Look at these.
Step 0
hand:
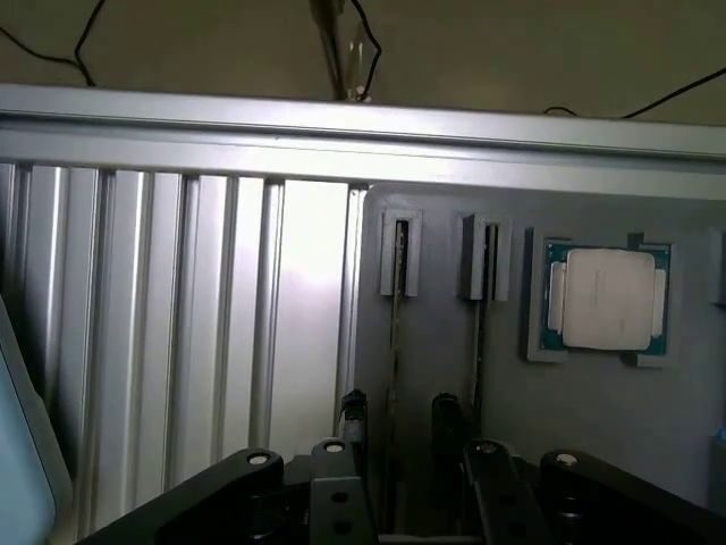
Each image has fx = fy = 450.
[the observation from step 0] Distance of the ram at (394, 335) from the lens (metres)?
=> 0.19 m
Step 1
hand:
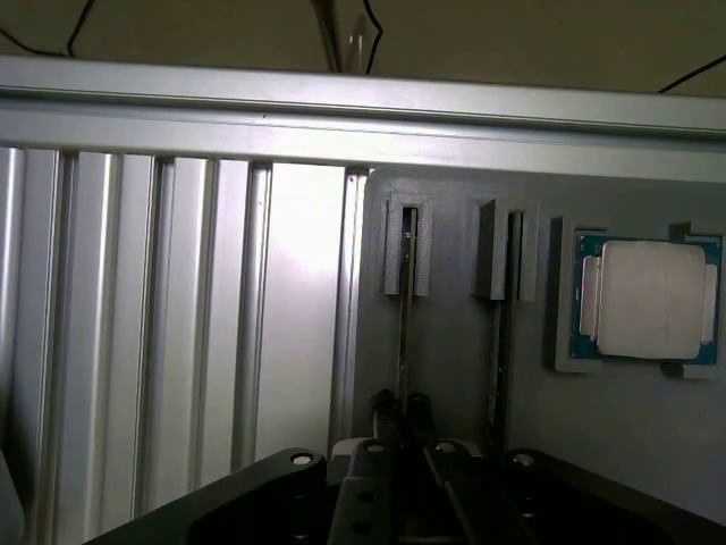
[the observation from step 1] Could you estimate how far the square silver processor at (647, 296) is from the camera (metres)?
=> 0.16 m
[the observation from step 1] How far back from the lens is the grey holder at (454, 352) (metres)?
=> 0.17 m
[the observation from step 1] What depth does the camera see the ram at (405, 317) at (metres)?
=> 0.17 m
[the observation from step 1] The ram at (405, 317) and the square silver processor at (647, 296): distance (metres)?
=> 0.09 m
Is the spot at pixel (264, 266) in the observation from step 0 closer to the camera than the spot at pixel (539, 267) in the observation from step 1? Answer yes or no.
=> no
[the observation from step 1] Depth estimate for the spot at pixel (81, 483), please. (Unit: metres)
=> 0.18 m
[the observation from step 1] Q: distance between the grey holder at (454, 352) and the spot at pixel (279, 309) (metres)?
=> 0.07 m
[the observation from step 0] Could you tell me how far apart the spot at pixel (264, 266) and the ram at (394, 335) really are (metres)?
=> 0.07 m
